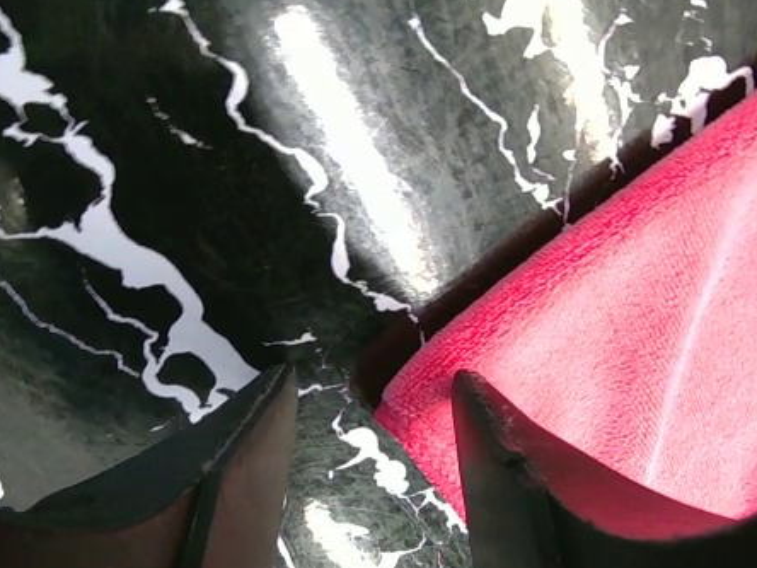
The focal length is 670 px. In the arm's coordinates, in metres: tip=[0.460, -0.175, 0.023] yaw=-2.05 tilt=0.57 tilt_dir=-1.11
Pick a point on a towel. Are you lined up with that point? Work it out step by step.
Towel: pixel (715, 335)
Where the gripper would land: (357, 365)
Error right in the image ≈ 0.103 m
Error up in the image ≈ -0.005 m, ignoring height (the point only appears above the landing spot because of the viewpoint)
Image right, in the arm's axes = (cos(yaw), sin(yaw)) = (cos(-2.05), sin(-2.05)) = (-0.461, -0.887)
Image up, in the arm's axes = (-sin(yaw), cos(yaw)) = (0.887, -0.461)
Move = error right × image right + error up × image up = 0.103 × (-0.461, -0.887) + (-0.005) × (0.887, -0.461) = (-0.052, -0.089) m
Target = tip + move = (0.460, -0.175) + (-0.052, -0.089) = (0.408, -0.264) m
Length of the move = √((-0.052)² + (-0.089)²) = 0.103 m
Lined up (within 0.02 m)? 0.103 ≥ 0.02, so no
